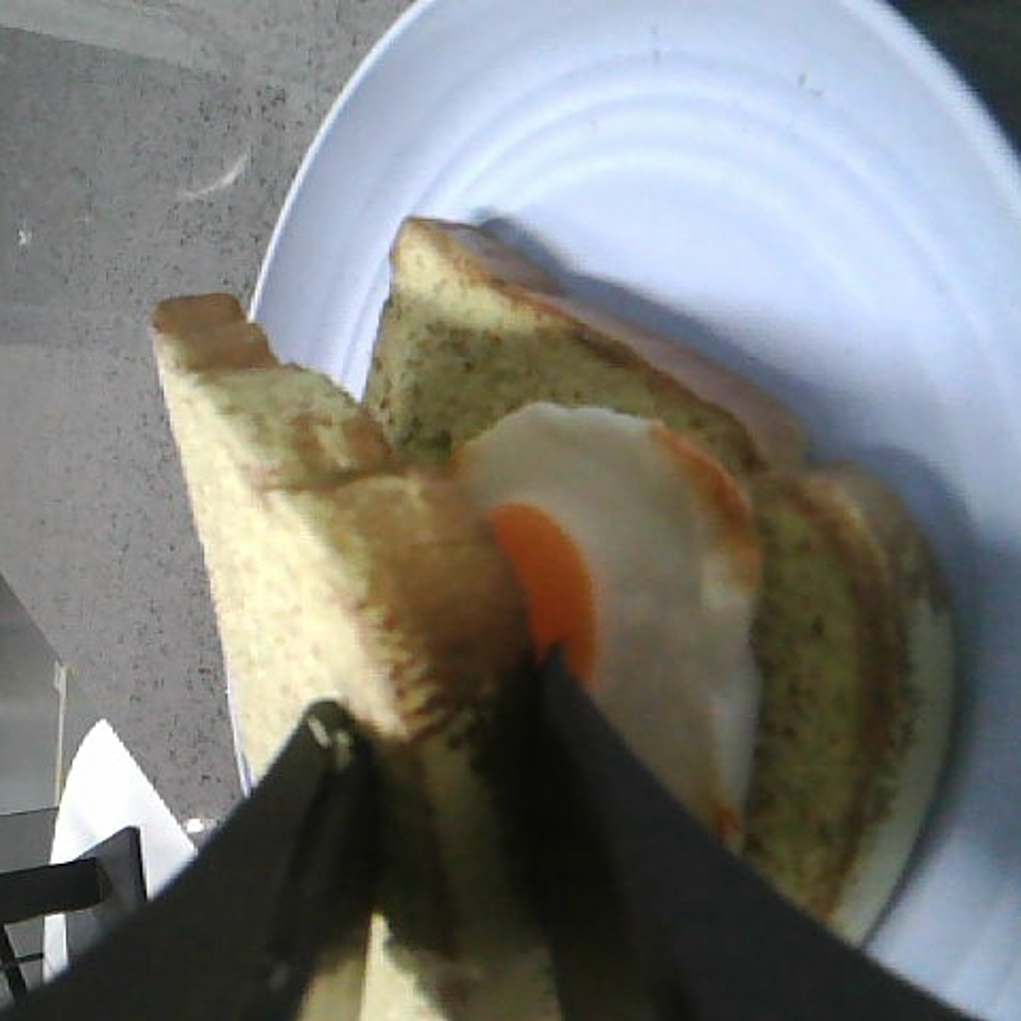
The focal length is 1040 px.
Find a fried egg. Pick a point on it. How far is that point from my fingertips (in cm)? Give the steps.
Where the fingertips would meet: pixel (456, 773), depth: about 11.7 cm
Fried egg: pixel (607, 586), depth: about 14.3 cm
Ahead = object depth - fingertip depth = 14.3 - 11.7 = 2.6 cm
Right of the fingertips: about 2.1 cm
Down from the fingertips: about -1.8 cm
Straight-line distance = sqrt(ahead^2 + right^2 + down^2) = sqrt(2.6^2 + 2.1^2 + (-1.8)^2) = 3.8 cm
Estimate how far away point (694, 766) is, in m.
0.142
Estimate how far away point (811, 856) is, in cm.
13.8
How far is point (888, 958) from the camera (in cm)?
14.7
